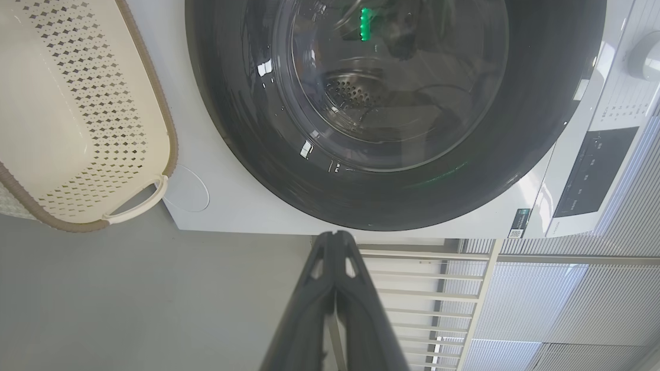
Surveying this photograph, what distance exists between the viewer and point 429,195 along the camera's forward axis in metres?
0.43

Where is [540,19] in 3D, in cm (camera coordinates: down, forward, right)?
(-18.2, 29.7, 22.9)

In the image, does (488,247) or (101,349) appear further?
(488,247)

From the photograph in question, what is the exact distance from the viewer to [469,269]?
160.3 centimetres

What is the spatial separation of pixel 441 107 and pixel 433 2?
0.13m

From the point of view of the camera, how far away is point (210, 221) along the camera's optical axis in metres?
0.58

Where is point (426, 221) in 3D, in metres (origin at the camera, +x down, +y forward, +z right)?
(0.056, 0.438, 0.150)

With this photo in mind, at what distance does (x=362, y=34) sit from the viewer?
1.275 ft

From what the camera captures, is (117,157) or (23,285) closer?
(23,285)

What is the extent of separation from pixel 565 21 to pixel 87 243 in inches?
27.40

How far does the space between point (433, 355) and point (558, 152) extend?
213.9 cm

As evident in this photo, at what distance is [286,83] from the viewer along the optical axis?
430 millimetres

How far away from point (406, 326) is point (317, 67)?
2.01m

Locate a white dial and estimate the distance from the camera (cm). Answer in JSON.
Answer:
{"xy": [653, 55], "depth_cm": 30.7}

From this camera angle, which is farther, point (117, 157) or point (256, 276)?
point (256, 276)

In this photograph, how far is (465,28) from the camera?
1.133ft

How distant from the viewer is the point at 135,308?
0.53 m

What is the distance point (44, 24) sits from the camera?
0.37 m
